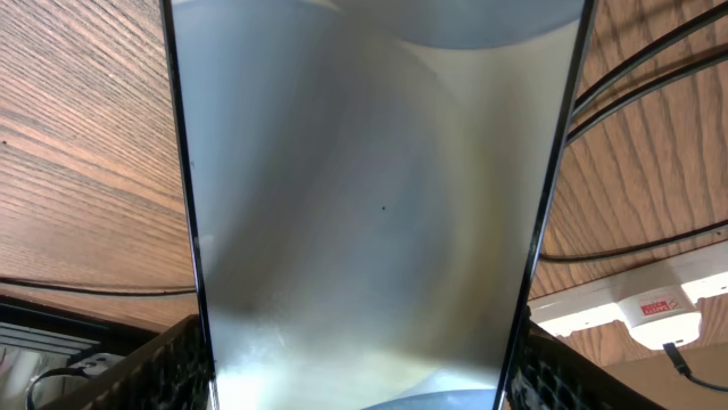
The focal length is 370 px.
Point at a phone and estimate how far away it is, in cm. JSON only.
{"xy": [372, 112], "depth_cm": 6.9}
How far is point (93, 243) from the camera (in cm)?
23.6
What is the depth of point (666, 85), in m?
0.170
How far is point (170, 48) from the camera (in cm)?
6.5
